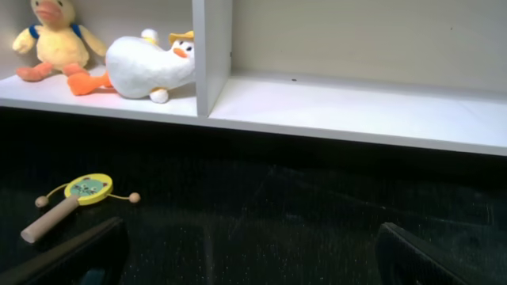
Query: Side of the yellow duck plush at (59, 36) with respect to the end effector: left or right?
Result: Compared with the jaws, the yellow duck plush at (59, 36) is off to the left.
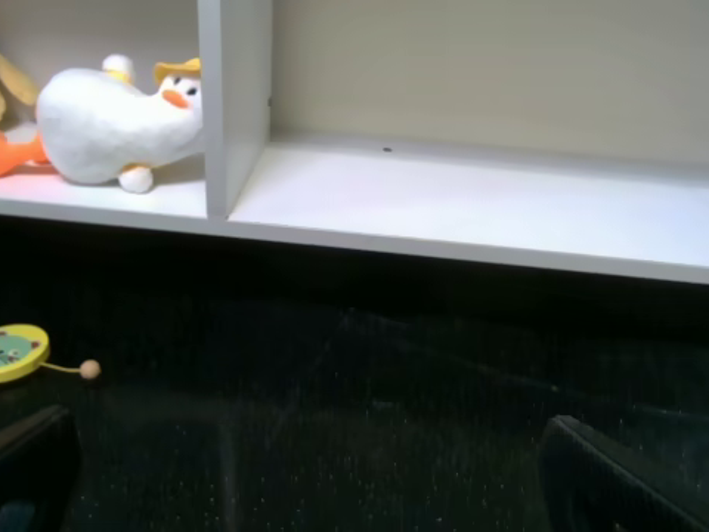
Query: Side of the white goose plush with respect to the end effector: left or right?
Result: Compared with the jaws, the white goose plush is off to the left.
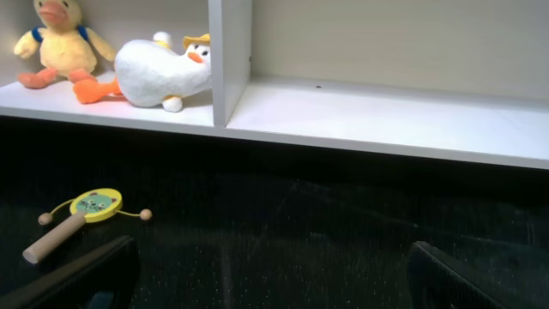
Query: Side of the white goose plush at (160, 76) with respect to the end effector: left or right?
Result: Compared with the jaws, the white goose plush at (160, 76) is off to the left.
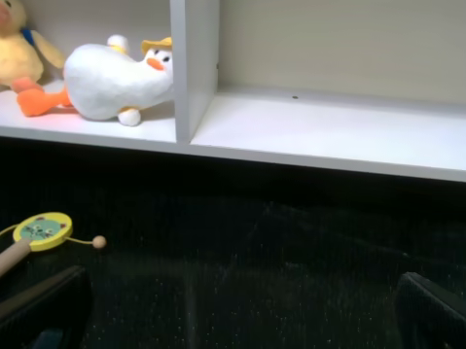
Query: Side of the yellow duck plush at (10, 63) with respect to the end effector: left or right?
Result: Compared with the jaws, the yellow duck plush at (10, 63) is off to the left.
